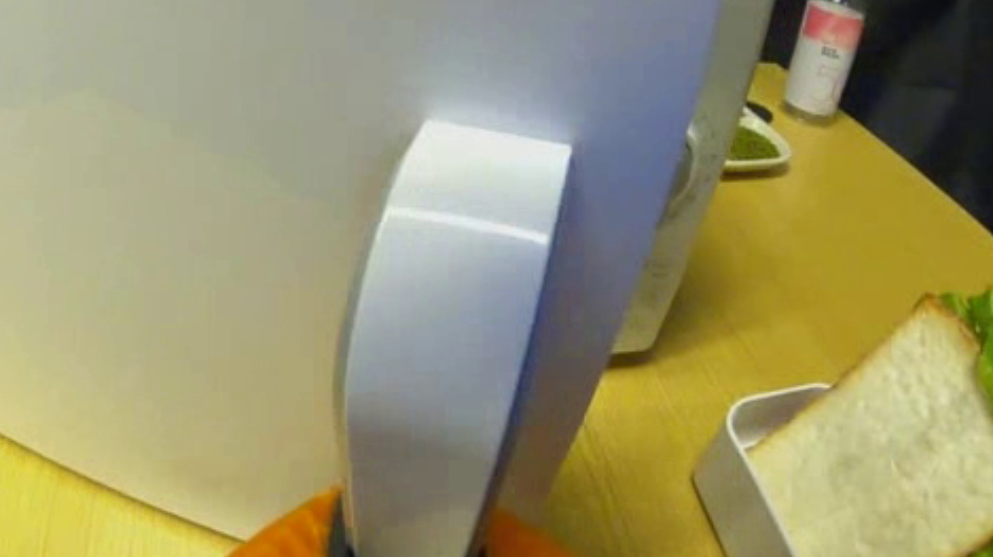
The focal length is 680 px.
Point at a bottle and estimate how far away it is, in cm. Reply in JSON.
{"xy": [833, 18], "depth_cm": 49.1}
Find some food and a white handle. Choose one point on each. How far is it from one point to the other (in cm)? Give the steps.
Food: pixel (947, 466), depth ≈ 15.7 cm
White handle: pixel (466, 229), depth ≈ 7.4 cm
Gap across the image ≈ 19.2 cm
Depth gap = 15.7 − 7.4 = 8.3 cm
Total distance = √(gap across the image² + depth gap²) = √(19.2² + 8.3²) = 20.9 cm
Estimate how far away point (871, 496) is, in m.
0.180
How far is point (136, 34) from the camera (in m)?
0.092
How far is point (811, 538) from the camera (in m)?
0.191
